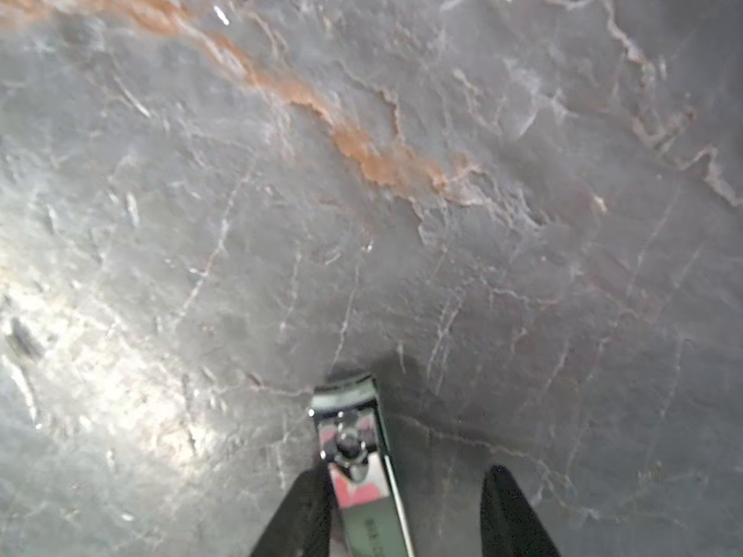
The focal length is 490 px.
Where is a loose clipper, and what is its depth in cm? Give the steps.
Location: (380, 547)
Endpoints: (340, 517), (402, 503)
Size in pixels = sqrt((402 - 340)^2 + (517 - 503)^2) = 64 px
Actual size: about 1.3 cm
Depth = focal length * actual size / size in pixels = 490 * 1.3 / 64 = 10.0 cm
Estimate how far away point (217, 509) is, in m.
0.099
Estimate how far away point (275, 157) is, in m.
0.090
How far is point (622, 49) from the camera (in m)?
0.093
